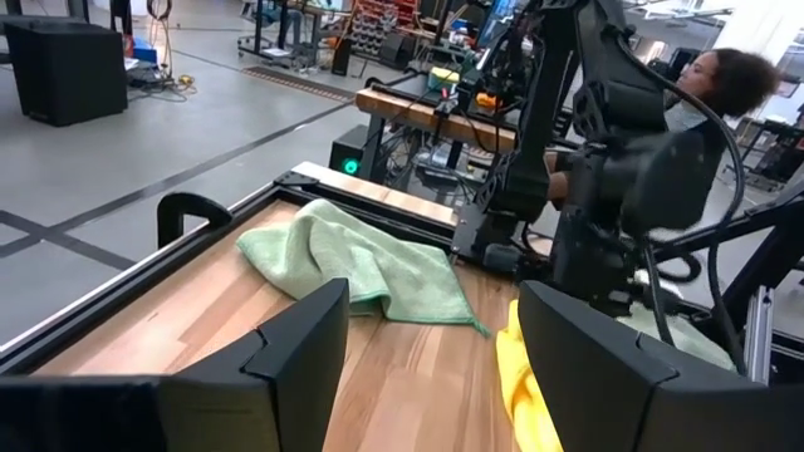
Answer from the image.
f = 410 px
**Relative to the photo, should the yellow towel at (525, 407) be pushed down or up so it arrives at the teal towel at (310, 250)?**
up

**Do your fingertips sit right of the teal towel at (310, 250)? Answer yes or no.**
yes

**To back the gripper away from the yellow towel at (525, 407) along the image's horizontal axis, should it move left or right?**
left

